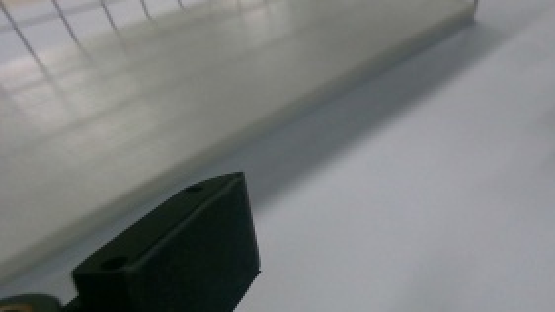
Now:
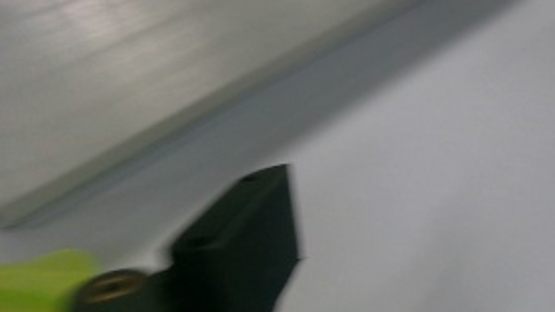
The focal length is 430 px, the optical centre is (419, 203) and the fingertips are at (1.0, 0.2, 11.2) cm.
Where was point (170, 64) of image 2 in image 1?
[121, 146]
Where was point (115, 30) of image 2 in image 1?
[64, 116]
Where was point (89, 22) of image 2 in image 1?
[38, 110]
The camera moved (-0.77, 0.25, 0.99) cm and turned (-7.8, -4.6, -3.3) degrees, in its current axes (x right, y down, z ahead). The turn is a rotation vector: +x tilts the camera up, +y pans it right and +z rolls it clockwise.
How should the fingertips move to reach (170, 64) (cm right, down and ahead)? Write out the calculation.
In image 1: (121, 146)
Lens distortion: small
Without the rotation = (121, 146) rotated by (7.8, 4.6, 3.3) degrees = (167, 73)
Disparity in y = 73 − 64 = 9 px, too small to triangulate
Estimated depth ≈ 21.8 cm
Right of the camera ≈ -12.7 cm
Down from the camera ≈ -7.2 cm
From the fingertips = (right, down, depth) − fingertips = (-12.7, -7.2, 21.8) − (1.0, 0.2, 11.2) = (-13.7, -7.4, 10.6) cm
Between the fingers? no
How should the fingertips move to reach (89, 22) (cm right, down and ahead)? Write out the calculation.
In image 1: (38, 110)
Lens distortion: small
Without the rotation = (38, 110) rotated by (7.8, 4.6, 3.3) degrees = (89, 34)
Disparity in y = 34 − 22 = 12 px
Pixels from centre = 34 − 203 = -169 px
Depth = (focal length × move down − pixels from centre × move ahead) / disparity = (430 × 0.25 − (-169) × 0.99) / 12 = (107.5 − (-167.31)) / 12 = 274.81 / 12 = 22.9 cm
Right of the camera ≈ -17.7 cm
Down from the camera ≈ -9.8 cm
From the fingertips = (right, down, depth) − fingertips = (-17.7, -9.8, 22.9) − (1.0, 0.2, 11.2) = (-18.7, -10.0, 11.7) cm
Between the fingers? no
